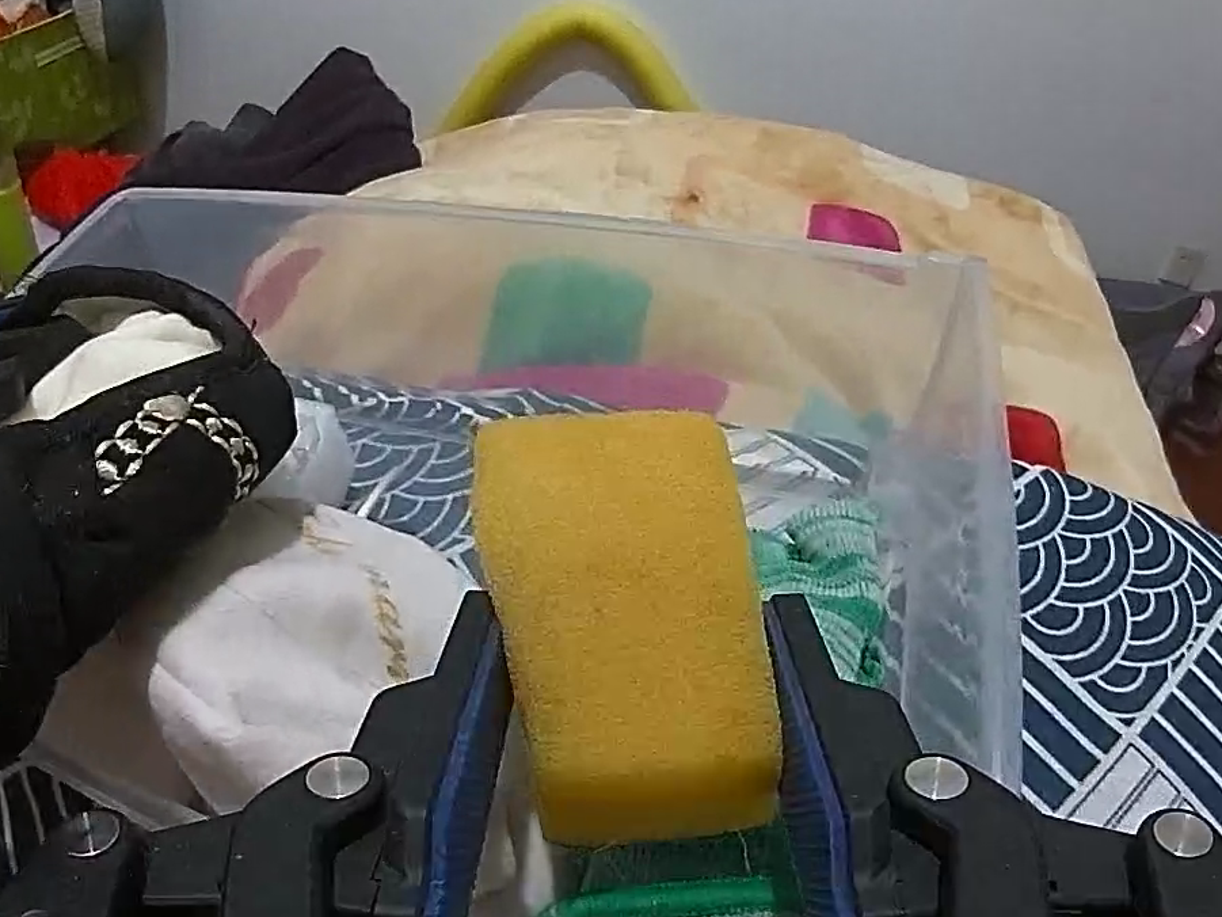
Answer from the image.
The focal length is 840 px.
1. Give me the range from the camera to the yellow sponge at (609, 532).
11.7 cm.
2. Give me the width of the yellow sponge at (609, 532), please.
3.3 cm.
